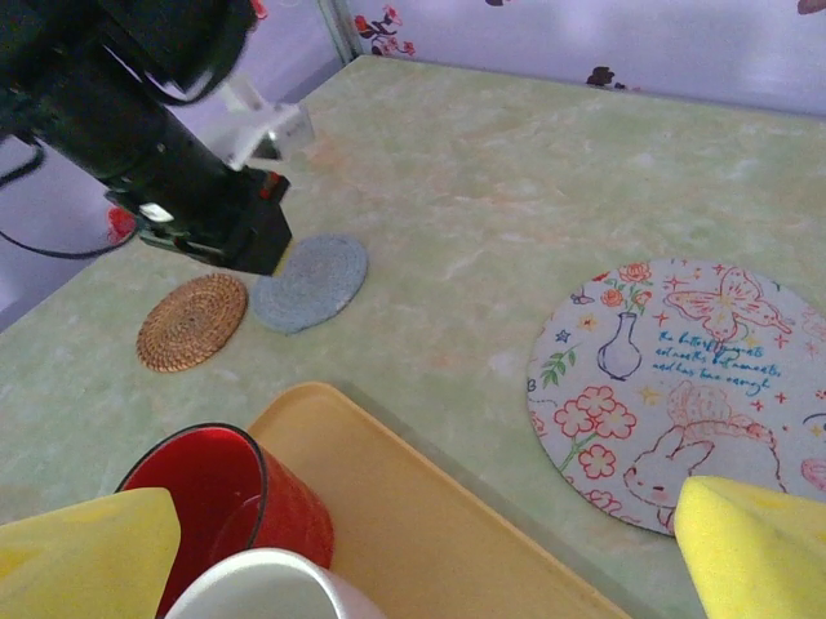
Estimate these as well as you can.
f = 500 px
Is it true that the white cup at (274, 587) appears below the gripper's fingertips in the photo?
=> yes
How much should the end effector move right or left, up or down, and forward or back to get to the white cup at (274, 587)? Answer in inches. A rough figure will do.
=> left by 2; down by 5; forward by 3
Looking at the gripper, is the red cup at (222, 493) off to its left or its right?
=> left
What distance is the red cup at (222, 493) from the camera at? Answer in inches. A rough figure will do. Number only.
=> 12
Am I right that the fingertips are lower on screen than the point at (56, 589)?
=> no
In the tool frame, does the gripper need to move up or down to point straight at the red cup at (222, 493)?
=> down
